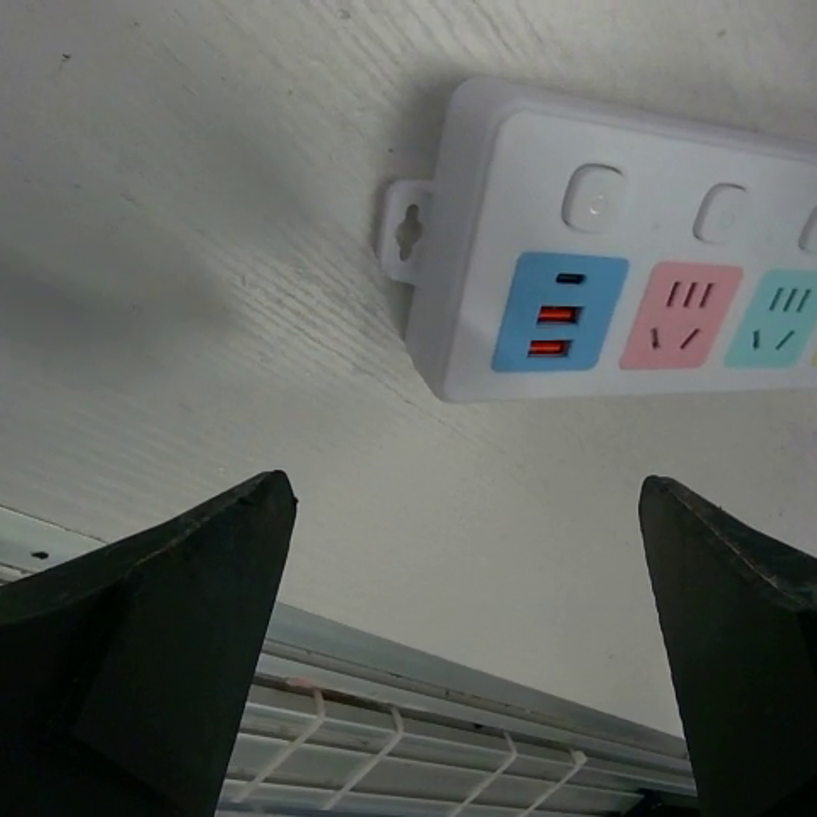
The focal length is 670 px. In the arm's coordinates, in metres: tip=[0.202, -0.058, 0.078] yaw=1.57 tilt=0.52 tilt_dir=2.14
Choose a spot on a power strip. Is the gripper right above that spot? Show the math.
Power strip: pixel (722, 256)
Where the gripper would land: (374, 355)
Error right in the picture ≈ 0.093 m
Error up in the picture ≈ 0.028 m
Picture right, in the arm's axes = (cos(yaw), sin(yaw)) = (cos(1.57), sin(1.57)) = (0.001, 1.000)
Picture up, in the arm's axes = (-sin(yaw), cos(yaw)) = (-1.000, 0.001)
Move = error right * picture right + error up * picture up = 0.093 * (0.001, 1.000) + 0.028 * (-1.000, 0.001) = (-0.028, 0.093) m
New position = tip + move = (0.202, -0.058) + (-0.028, 0.093) = (0.174, 0.035) m
Distance to move = sqrt((-0.028)^2 + 0.093^2) = 0.097 m
Lined up (within 0.02 m)? 0.097 >= 0.02, so no
